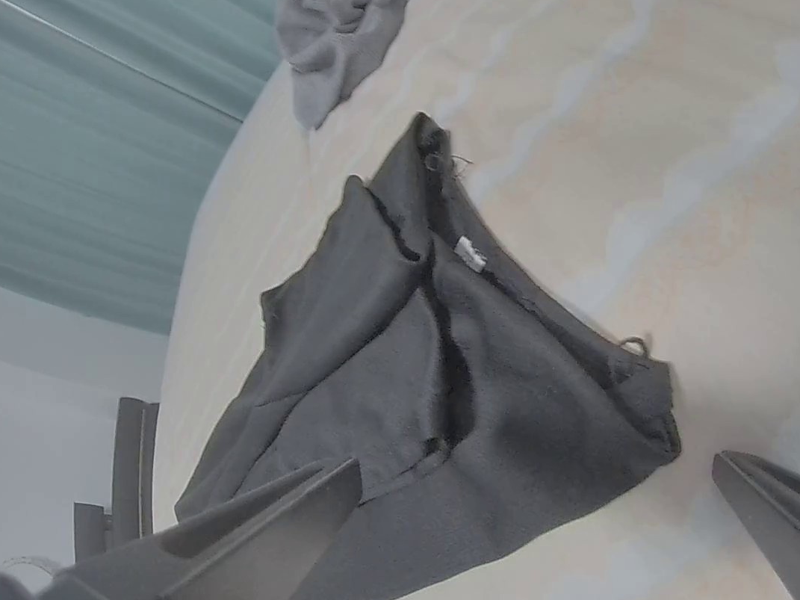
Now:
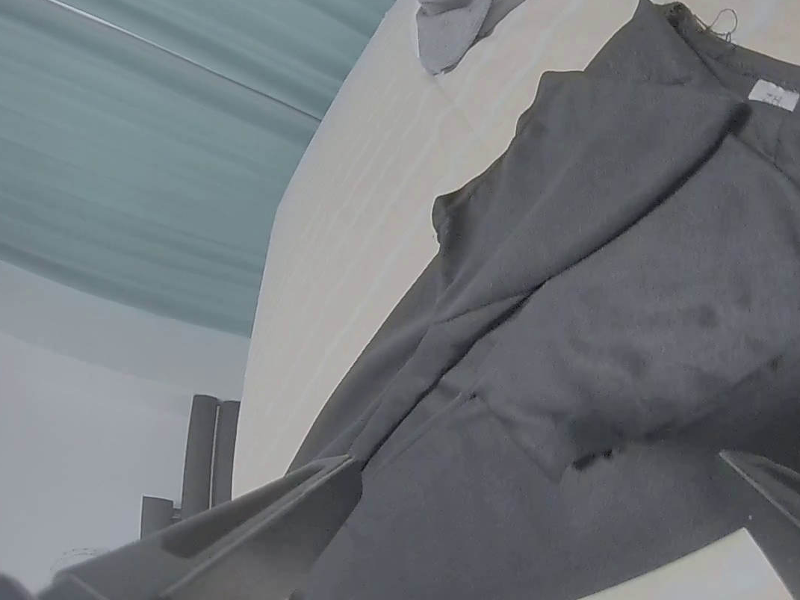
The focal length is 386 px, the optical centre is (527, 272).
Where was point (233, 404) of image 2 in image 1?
[155, 409]
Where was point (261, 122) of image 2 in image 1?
[187, 122]
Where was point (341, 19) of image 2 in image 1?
[272, 21]
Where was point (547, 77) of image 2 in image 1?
[349, 181]
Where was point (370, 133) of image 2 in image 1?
[264, 169]
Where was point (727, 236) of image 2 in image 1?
[402, 409]
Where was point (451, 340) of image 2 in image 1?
[267, 422]
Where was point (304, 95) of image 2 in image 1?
[229, 96]
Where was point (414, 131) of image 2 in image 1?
[284, 188]
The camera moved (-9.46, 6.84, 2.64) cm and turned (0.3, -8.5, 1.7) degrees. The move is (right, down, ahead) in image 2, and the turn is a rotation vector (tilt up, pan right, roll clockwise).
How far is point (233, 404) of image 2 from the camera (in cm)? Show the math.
Match in image 1: (155, 409)
Lens distortion: too large to triangulate
Depth by eye ≈ 185.9 cm
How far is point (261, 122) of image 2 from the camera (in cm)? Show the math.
Match in image 1: (187, 122)
Lens distortion: too large to triangulate
Depth by eye ≈ 144.7 cm
